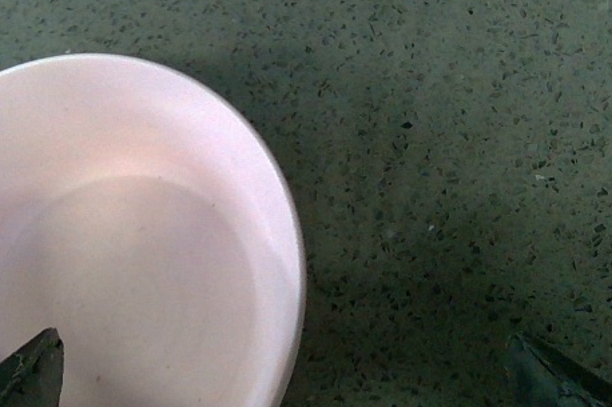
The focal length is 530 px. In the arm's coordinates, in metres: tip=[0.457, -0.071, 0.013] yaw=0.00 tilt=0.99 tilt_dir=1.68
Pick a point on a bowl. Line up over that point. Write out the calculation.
Bowl: at (92, 198)
Spot straight below the gripper: (285, 357)
Offset right in the image ≈ -0.064 m
Offset up in the image ≈ 0.059 m
Image right, in the arm's axes = (cos(yaw), sin(yaw)) = (cos(0.00), sin(0.00)) = (1.000, 0.000)
Image up, in the arm's axes = (-sin(yaw), cos(yaw)) = (0.000, 1.000)
Move = offset right × image right + offset up × image up = -0.064 × (1.000, 0.000) + 0.059 × (0.000, 1.000) = (-0.064, 0.059) m
Target = tip + move = (0.457, -0.071) + (-0.064, 0.059) = (0.393, -0.012) m
Length of the move = √((-0.064)² + 0.059²) = 0.087 m
Lined up before the move (within 0.02 m)? 0.087 ≥ 0.02, so no
